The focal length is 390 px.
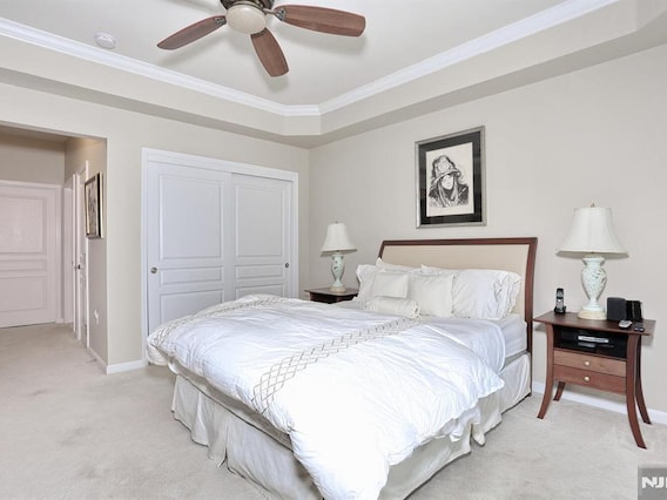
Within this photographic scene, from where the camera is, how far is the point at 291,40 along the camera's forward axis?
3095 millimetres

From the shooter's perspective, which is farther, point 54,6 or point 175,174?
point 175,174

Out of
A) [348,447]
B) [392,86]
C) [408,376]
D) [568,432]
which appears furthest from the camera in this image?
[392,86]

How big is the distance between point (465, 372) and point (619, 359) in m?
1.32

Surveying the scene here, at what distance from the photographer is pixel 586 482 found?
1.94 meters

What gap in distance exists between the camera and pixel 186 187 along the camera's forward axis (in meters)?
4.21

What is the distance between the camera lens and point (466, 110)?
3.63 m

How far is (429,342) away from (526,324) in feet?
5.12

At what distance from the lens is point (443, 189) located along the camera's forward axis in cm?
381

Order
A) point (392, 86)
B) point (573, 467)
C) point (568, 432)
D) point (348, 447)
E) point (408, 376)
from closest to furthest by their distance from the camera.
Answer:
point (348, 447), point (408, 376), point (573, 467), point (568, 432), point (392, 86)

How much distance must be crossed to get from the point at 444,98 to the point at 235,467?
3278 mm

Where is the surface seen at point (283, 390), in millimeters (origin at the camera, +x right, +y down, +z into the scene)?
(-190, 535, 1482)

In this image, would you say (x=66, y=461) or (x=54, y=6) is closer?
(x=66, y=461)

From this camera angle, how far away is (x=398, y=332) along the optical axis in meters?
2.03

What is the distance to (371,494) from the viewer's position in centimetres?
125

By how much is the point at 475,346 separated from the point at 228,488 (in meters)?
1.54

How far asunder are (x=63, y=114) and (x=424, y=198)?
11.3ft

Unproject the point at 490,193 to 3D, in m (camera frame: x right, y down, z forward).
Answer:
(1.41, -0.51, 3.48)

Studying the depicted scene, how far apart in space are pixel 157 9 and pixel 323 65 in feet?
4.53

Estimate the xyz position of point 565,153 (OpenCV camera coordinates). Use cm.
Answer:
(182, -76, 304)

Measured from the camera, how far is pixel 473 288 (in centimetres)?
304

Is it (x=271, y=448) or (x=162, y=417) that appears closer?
(x=271, y=448)

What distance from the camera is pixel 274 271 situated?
16.5 ft
